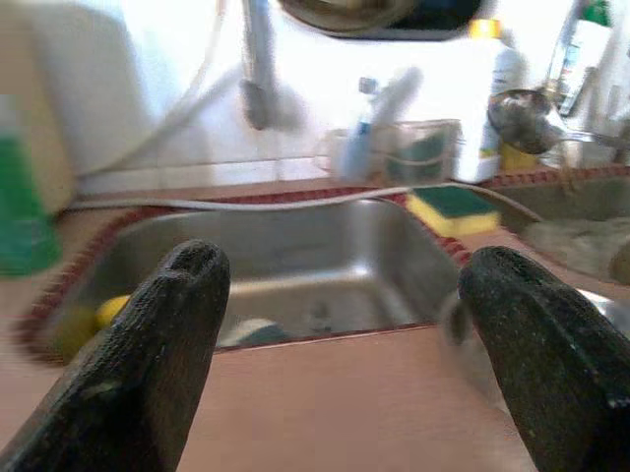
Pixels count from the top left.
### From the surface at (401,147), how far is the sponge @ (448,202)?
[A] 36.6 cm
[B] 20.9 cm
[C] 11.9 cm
C

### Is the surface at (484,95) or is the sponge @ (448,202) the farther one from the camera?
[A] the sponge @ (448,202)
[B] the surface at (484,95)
B

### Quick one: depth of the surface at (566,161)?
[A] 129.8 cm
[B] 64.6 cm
B

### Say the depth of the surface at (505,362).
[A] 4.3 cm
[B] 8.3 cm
B

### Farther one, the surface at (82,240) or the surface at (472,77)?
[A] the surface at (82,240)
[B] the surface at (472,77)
B

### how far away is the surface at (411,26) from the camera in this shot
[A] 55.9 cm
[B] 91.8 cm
A

